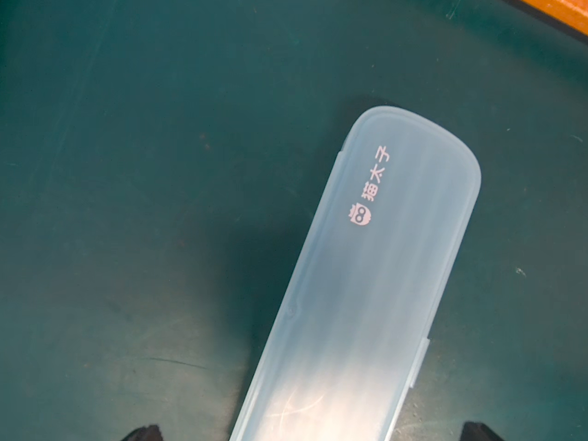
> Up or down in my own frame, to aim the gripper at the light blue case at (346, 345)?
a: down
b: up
a
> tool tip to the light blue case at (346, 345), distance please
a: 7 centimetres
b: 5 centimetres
a
